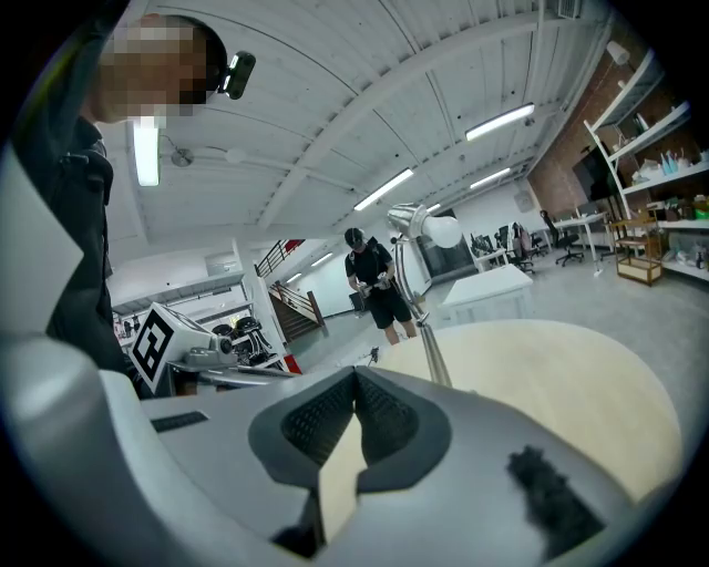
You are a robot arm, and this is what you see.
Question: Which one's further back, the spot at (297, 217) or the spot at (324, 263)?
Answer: spot at (324, 263)

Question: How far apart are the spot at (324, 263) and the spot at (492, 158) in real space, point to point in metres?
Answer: 5.90

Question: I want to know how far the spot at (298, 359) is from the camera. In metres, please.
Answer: 3.45

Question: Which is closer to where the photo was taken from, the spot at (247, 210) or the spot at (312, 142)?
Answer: spot at (312, 142)

